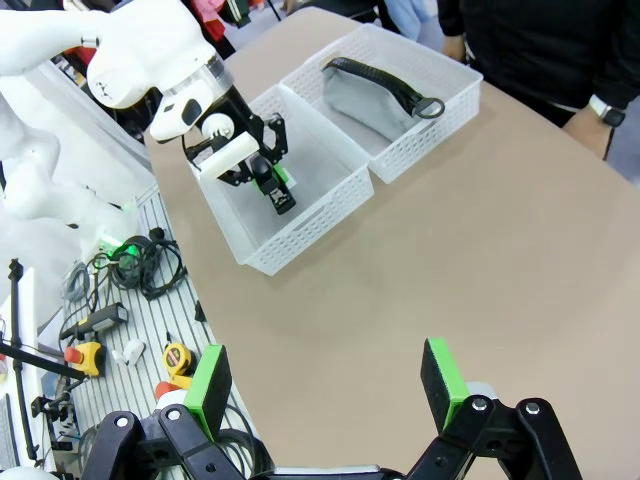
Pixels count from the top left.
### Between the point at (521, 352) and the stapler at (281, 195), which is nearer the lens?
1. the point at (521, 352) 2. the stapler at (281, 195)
1

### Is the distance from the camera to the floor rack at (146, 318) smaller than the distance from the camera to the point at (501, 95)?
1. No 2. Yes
1

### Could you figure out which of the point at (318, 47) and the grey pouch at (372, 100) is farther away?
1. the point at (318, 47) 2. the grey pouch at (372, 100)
1

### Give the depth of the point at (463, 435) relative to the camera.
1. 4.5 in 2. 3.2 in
2

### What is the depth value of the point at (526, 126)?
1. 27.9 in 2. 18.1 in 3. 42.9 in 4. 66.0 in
2

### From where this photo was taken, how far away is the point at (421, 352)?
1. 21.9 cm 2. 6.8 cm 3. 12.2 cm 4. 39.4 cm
4

